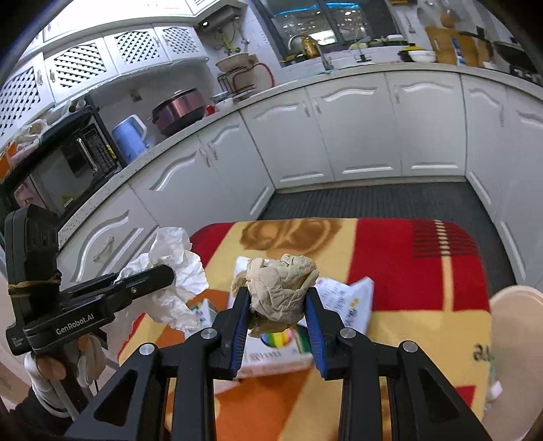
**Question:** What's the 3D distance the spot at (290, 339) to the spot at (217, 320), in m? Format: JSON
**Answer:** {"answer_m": 0.121}

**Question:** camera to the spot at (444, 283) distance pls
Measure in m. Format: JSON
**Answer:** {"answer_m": 0.180}

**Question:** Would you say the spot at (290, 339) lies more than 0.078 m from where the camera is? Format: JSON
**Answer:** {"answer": true}

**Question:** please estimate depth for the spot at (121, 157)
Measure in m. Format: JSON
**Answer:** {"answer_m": 0.640}

